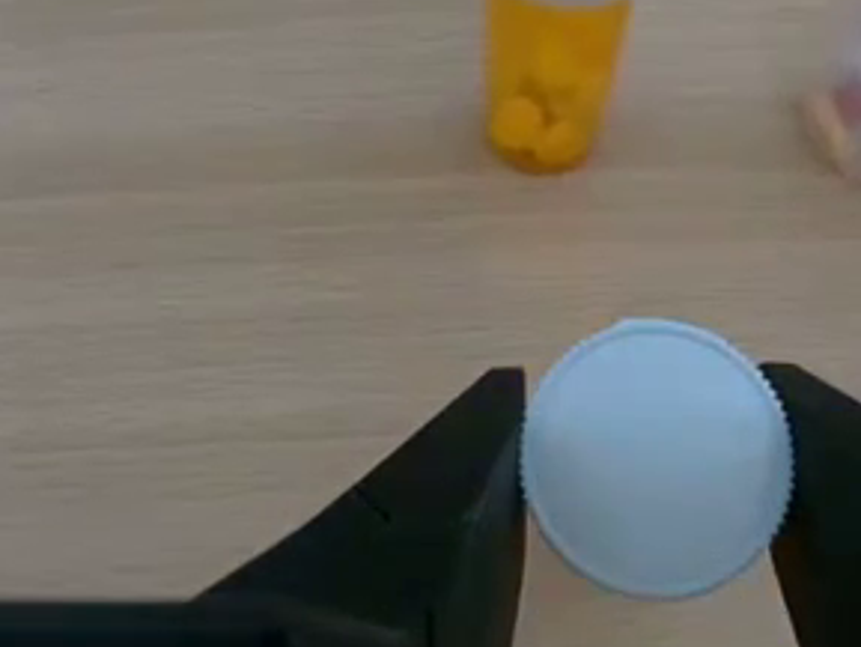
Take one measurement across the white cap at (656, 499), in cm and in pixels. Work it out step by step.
Physical size: about 2.7 cm
Edge pixels: (656, 320), (656, 597)
Size in pixels = 597 - 320 = 277 px
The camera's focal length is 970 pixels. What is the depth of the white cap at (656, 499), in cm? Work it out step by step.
Depth = focal length * physical size / size in pixels = 970 * 2.7 / 277 = 9.5 cm
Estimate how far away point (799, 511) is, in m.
0.089
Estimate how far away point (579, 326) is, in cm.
17.1
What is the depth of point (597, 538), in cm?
9.0
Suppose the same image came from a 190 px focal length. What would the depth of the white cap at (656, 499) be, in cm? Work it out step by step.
Depth = focal length * physical size / size in pixels = 190 * 2.7 / 277 = 1.9 cm
